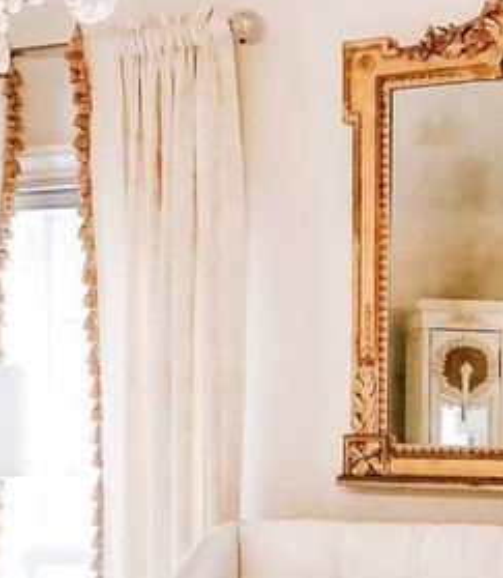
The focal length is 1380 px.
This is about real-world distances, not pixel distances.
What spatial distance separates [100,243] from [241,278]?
397mm

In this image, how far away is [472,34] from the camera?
288 centimetres

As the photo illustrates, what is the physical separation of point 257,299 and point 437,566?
781 mm

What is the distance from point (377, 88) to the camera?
2990 millimetres

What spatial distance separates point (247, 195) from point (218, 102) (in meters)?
0.22

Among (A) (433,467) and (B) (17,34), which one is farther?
(B) (17,34)

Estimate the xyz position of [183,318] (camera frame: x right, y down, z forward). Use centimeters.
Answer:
(-15, 7, 311)

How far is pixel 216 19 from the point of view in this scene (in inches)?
125

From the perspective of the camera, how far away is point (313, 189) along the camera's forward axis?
309 centimetres

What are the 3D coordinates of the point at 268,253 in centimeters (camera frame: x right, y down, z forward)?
(4, -8, 313)

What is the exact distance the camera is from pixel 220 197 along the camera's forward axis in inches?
123

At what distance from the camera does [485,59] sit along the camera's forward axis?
2.87m

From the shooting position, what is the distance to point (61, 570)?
3505 millimetres

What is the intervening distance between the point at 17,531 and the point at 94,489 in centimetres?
42

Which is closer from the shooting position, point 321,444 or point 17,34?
point 321,444

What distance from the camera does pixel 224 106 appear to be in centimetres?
316

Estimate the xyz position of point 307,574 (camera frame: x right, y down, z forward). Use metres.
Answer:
(0.11, 0.59, 2.81)

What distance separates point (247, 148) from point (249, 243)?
0.71 feet

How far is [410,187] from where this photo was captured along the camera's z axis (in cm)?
295

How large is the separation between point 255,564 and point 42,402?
35.7 inches

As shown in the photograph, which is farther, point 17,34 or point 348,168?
point 17,34
